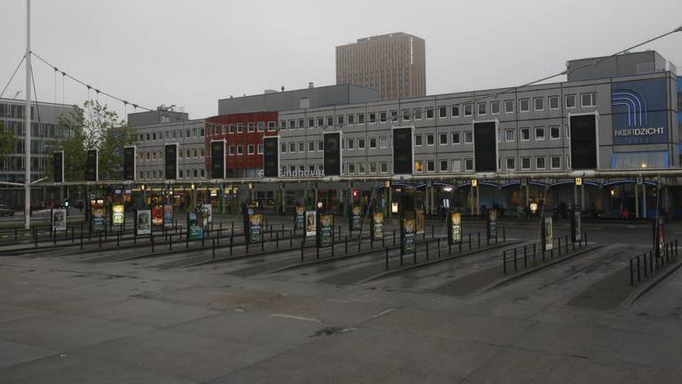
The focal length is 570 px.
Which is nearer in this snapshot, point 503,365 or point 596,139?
point 503,365

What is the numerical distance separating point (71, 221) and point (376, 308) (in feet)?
157

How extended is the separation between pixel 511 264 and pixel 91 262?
18383 mm

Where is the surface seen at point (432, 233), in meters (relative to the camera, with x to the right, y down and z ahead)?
(6.36, 2.89, 39.91)

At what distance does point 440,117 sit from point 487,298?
188ft

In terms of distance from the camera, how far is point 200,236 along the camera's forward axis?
32.1 meters

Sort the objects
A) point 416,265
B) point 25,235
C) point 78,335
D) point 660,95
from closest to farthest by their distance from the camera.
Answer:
point 78,335
point 416,265
point 25,235
point 660,95

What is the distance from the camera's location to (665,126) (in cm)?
5934

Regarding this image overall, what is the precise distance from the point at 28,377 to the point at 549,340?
969 cm

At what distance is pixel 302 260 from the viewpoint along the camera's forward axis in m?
25.0

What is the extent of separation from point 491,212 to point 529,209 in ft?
97.7

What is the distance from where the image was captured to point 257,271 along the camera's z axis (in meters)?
22.4

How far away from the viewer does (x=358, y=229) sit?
3994 cm

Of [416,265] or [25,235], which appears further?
[25,235]

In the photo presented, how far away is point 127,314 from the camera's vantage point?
14492 mm

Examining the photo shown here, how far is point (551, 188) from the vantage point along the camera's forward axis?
6562cm

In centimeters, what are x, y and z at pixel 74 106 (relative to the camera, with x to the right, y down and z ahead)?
(-3257, -1046, 6969)

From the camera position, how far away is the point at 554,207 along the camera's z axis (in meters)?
65.6

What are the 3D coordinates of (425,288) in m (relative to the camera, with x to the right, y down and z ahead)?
(2.73, 3.10, 18.38)

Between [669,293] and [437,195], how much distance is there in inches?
2187

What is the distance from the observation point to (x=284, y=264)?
79.7 feet

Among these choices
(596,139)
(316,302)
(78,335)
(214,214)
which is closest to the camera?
(78,335)

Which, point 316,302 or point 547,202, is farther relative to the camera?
point 547,202
